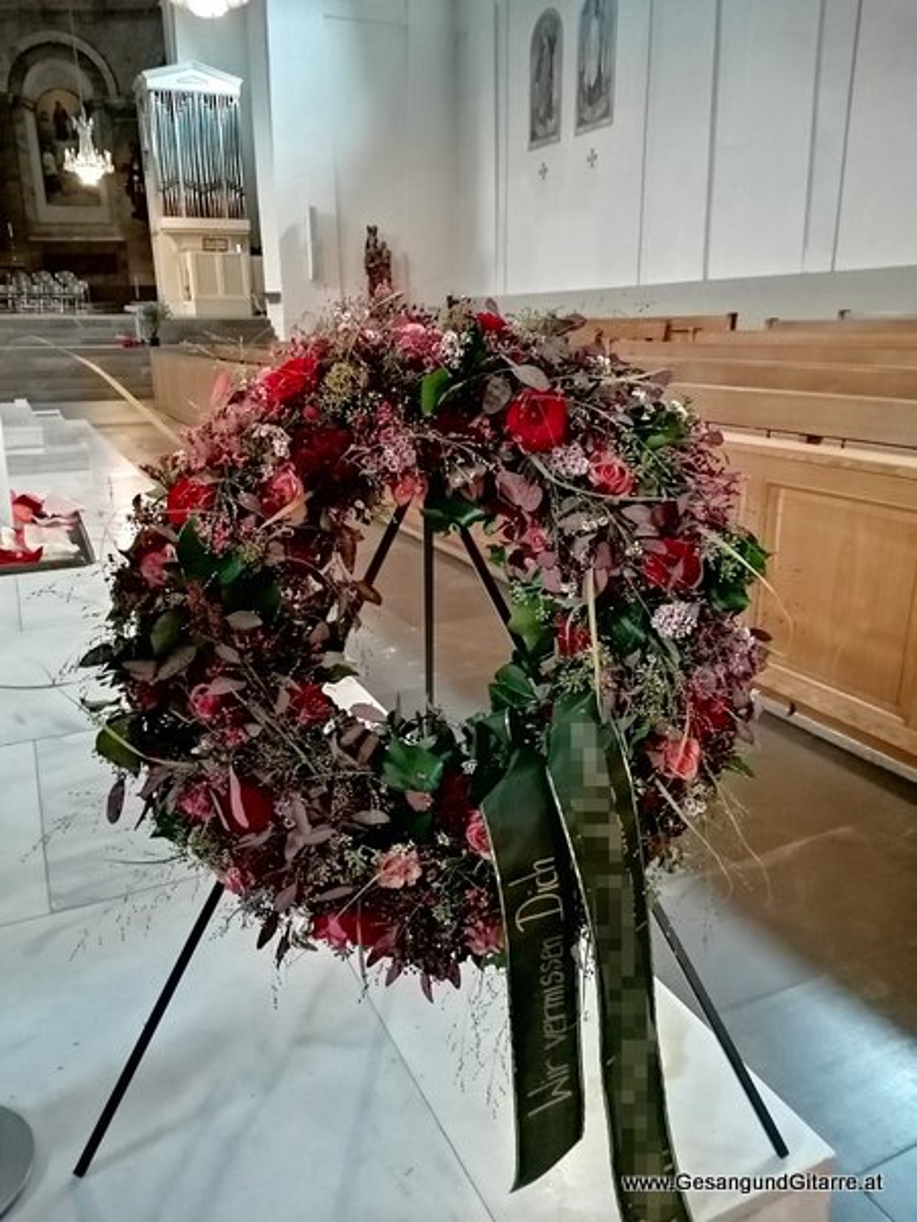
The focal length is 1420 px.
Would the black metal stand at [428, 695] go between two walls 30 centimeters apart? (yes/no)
No.
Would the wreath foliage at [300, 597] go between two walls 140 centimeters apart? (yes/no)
Yes.
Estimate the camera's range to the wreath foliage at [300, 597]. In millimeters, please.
1481 millimeters.
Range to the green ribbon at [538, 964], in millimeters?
1365 millimeters.
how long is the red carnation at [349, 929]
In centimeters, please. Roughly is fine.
8 centimeters.
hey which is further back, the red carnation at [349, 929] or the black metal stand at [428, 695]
The black metal stand.
